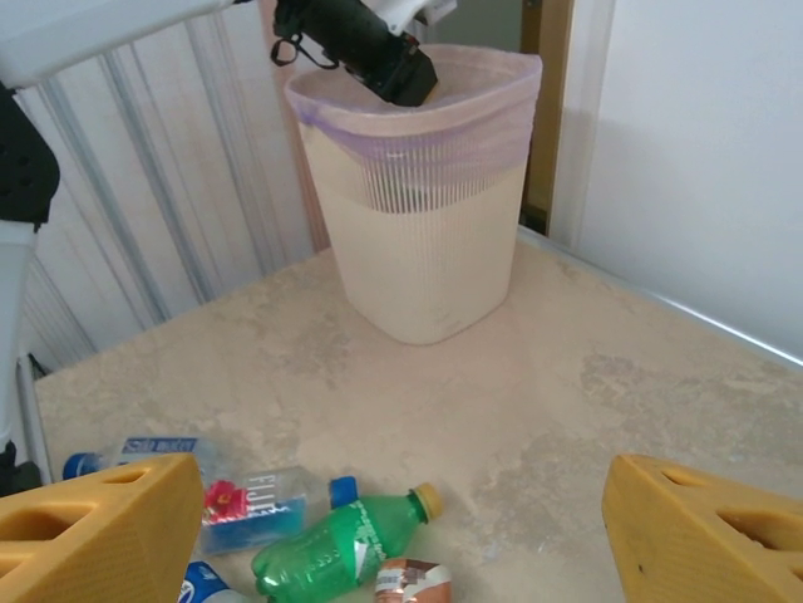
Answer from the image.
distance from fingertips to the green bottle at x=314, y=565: 34.0 cm
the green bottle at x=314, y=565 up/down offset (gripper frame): 28.3 cm down
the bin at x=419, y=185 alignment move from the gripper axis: 1.5 cm right, 4.7 cm down
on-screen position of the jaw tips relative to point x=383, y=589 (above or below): above
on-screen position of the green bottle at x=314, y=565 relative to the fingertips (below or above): below
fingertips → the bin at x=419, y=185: 41.8 cm
